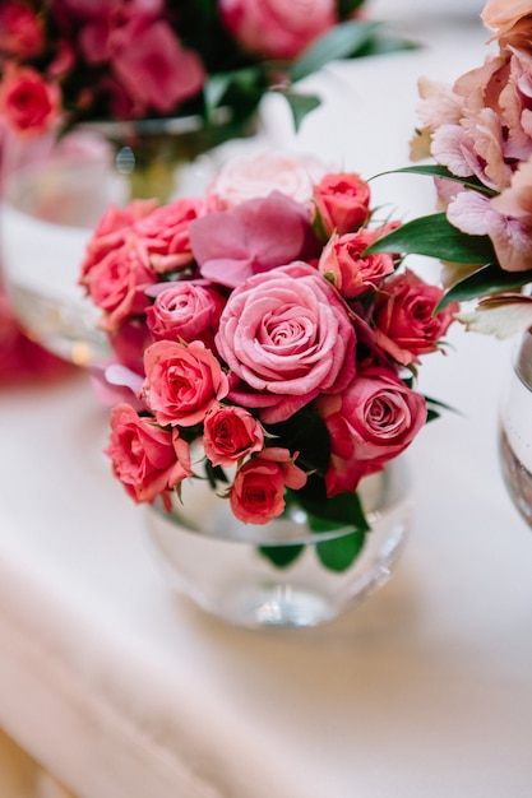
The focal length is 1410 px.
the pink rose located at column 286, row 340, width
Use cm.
6.7 centimetres
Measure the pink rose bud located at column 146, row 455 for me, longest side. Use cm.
4.8 centimetres
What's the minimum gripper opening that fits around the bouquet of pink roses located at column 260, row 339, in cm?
15.5 centimetres
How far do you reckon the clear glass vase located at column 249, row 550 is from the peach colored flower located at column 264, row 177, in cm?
18.8 centimetres
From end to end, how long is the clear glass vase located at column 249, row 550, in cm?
12.4 centimetres
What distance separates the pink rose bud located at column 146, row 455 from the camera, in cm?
61.5 centimetres
